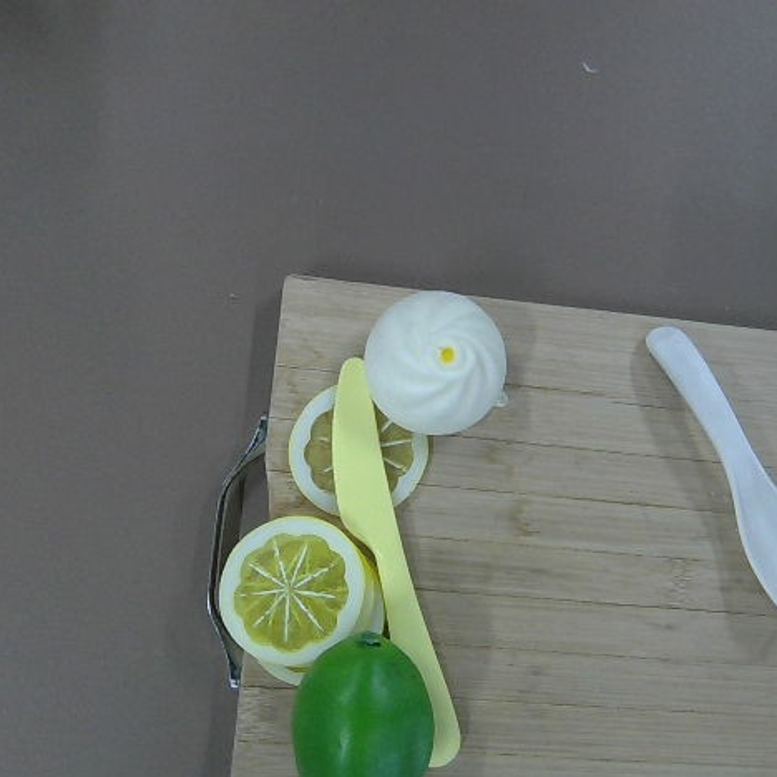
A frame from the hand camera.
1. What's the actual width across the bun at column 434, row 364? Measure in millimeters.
58
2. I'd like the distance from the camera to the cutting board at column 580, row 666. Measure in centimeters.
34.2
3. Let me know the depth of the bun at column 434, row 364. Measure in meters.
0.302
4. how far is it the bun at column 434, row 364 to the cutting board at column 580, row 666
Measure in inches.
6.0
